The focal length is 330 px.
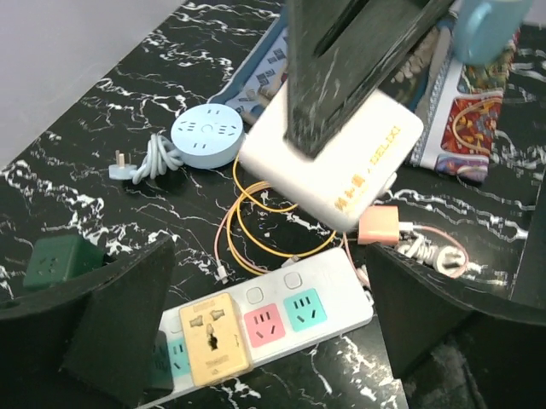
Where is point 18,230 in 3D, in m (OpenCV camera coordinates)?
(-0.358, 0.032, 0.460)

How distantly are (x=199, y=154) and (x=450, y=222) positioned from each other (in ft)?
1.036

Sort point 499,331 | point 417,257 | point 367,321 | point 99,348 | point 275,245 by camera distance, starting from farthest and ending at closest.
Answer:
point 275,245, point 417,257, point 367,321, point 99,348, point 499,331

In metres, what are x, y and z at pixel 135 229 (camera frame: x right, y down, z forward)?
(-0.181, 0.029, 0.432)

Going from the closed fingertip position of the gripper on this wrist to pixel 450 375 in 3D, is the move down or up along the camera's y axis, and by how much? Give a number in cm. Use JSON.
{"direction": "down", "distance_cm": 2.2}

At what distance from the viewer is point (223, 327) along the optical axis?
27.9 cm

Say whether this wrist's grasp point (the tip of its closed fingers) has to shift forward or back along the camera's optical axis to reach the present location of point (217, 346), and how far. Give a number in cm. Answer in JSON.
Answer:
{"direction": "forward", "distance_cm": 12.3}

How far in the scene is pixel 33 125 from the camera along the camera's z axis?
545mm

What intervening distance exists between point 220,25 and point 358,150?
0.628 meters

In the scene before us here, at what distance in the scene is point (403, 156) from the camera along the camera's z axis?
5.09 inches

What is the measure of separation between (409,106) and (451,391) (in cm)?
43.5

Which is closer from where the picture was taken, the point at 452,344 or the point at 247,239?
the point at 452,344

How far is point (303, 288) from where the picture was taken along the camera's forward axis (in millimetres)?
332

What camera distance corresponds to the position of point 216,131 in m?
0.456

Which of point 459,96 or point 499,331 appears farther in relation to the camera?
point 459,96

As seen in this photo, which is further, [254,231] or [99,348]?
[254,231]

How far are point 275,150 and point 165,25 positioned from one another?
0.679 meters

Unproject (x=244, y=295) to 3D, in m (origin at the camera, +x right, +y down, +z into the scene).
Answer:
(-0.030, 0.089, 0.338)

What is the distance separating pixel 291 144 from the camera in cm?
13.1

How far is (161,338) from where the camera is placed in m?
0.315

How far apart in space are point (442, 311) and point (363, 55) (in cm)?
8.9

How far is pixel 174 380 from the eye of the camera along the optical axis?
1.004 ft

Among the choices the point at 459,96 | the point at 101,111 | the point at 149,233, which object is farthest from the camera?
the point at 101,111

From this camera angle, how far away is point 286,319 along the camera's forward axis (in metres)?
0.319

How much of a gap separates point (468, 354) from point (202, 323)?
244 millimetres

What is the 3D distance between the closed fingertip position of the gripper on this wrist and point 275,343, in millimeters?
193

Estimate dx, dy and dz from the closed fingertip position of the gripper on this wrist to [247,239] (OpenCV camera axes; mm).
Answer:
(-30, 20, 252)
